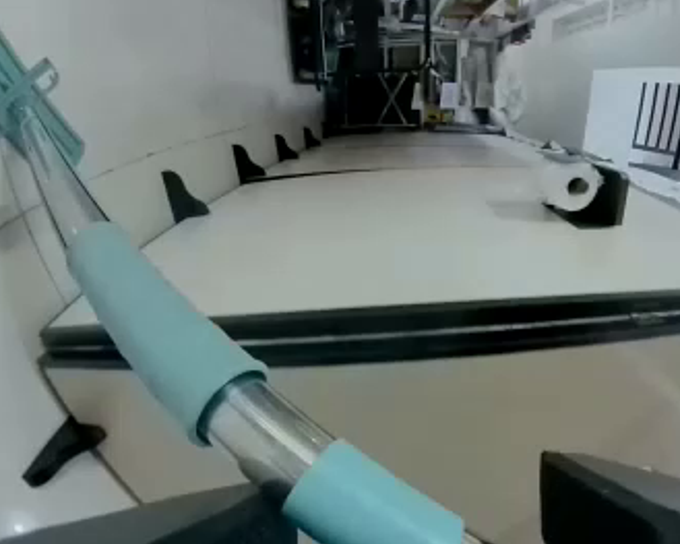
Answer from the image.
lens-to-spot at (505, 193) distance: 723 millimetres.
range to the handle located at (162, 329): 108 millimetres.
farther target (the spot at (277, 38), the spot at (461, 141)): The spot at (461, 141).
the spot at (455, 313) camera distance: 333 millimetres.
